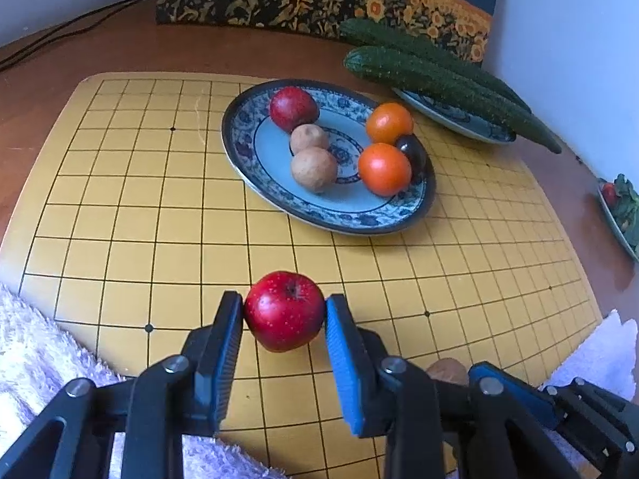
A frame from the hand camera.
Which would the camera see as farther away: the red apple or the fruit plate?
The fruit plate is farther.
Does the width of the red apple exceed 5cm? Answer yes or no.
no
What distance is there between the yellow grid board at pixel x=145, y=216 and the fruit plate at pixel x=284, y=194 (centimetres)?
~7.7cm
